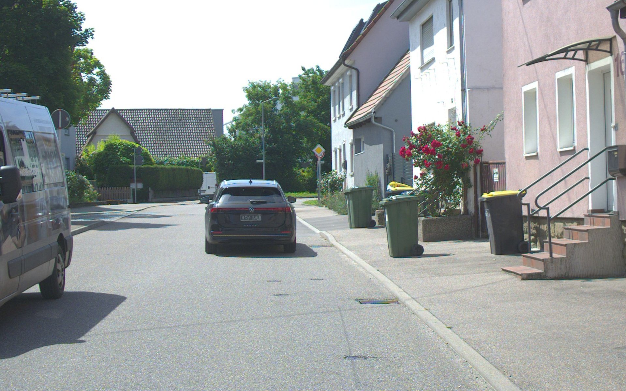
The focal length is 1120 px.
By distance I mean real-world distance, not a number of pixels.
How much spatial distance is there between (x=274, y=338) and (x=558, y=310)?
3.36m

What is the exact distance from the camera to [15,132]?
11.7 meters

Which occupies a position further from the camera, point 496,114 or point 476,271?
point 496,114

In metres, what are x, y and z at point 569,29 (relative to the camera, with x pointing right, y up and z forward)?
(3.91, 2.44, 16.88)

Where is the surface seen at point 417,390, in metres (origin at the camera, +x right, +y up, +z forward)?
(0.78, -1.45, 8.15)

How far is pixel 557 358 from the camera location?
906 cm

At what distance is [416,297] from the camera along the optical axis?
1373 cm

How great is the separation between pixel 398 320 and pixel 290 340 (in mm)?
1994

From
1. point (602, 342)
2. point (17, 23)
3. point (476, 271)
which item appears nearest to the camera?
point (602, 342)

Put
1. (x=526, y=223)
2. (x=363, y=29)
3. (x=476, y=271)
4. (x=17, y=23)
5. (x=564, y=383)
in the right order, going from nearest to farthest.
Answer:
1. (x=564, y=383)
2. (x=476, y=271)
3. (x=526, y=223)
4. (x=17, y=23)
5. (x=363, y=29)

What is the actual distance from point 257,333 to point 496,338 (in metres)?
2.31

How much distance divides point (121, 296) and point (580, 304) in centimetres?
569

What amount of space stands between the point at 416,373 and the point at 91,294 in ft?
22.5

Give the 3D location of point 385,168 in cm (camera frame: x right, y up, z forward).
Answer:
(250, 77, 3727)

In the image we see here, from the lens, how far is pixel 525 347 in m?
9.67

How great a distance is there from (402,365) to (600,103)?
771cm

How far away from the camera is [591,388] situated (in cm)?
784

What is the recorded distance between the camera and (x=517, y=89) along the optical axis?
65.6 ft

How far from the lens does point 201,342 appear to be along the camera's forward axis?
402 inches

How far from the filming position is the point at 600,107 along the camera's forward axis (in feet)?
51.3

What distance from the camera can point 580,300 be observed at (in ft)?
41.9

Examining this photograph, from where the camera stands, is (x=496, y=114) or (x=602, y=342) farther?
(x=496, y=114)

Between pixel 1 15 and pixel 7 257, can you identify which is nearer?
pixel 7 257
